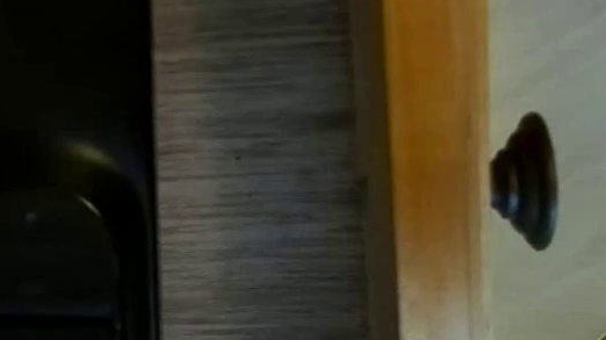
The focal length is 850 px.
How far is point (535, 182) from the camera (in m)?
0.177
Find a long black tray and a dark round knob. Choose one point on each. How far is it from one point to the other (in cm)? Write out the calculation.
Long black tray: pixel (48, 31), depth ≈ 18.2 cm
Dark round knob: pixel (525, 181), depth ≈ 17.8 cm
Gap in the image plane ≈ 10.6 cm
Depth gap = 18.2 - 17.8 = 0.4 cm
Total distance = √(gap in the image plane² + depth gap²) = √(10.6² + 0.4²) = 10.6 cm
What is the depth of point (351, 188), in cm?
21.5
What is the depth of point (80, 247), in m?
0.188
